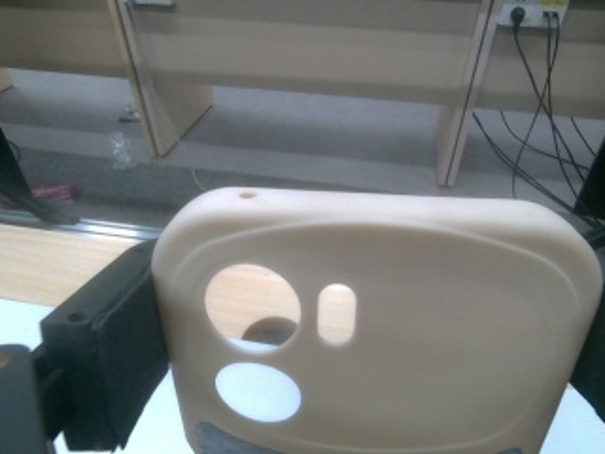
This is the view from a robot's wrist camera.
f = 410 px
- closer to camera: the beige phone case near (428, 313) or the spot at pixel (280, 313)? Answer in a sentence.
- It's the beige phone case near (428, 313).
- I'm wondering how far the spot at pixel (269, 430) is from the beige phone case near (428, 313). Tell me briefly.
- Around 42 mm.
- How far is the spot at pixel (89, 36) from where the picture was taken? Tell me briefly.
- 1473 mm, roughly.
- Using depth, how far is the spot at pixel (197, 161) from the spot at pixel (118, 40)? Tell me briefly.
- ~510 mm
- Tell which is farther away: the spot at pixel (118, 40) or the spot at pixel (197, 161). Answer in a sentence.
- The farther one is the spot at pixel (197, 161).
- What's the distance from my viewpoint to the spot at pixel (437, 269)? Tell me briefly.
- 69 mm from the camera.
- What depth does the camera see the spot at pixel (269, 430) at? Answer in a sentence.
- The depth is 86 mm.
